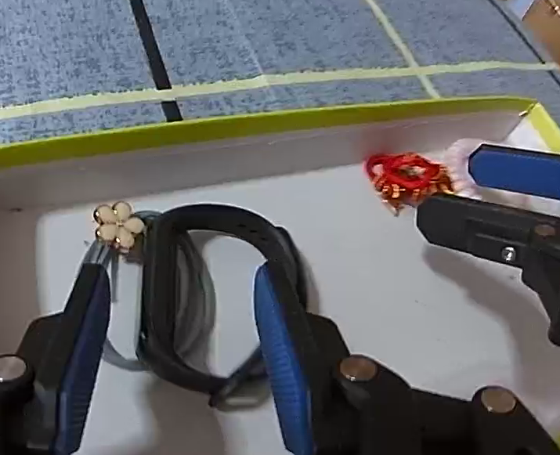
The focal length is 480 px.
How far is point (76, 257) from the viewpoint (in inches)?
5.93

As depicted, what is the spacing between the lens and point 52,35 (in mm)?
198

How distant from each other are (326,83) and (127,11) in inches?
4.35

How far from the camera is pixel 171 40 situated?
8.62 inches

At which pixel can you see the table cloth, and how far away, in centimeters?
(30, 37), 19.4 centimeters

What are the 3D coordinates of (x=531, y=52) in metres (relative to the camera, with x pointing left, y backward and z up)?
(-0.214, -0.340, 0.131)

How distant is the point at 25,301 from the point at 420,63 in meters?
0.249

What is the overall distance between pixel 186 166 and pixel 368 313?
86 millimetres

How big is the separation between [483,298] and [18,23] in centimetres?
25.3

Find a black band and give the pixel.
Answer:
(160, 296)

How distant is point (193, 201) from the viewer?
0.176 m

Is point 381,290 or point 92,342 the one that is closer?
point 92,342

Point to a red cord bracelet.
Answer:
(406, 178)

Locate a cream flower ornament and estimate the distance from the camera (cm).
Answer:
(118, 225), 14.6 cm

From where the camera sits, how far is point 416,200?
20.5 centimetres

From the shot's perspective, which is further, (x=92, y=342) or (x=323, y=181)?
(x=323, y=181)

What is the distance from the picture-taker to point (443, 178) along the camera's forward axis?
19.9 cm

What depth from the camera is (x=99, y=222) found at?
14.4cm

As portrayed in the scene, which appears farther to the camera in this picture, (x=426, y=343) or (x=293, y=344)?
(x=426, y=343)

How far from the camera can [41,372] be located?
2.98 inches

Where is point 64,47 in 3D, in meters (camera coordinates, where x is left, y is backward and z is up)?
(0.099, -0.197, 0.083)
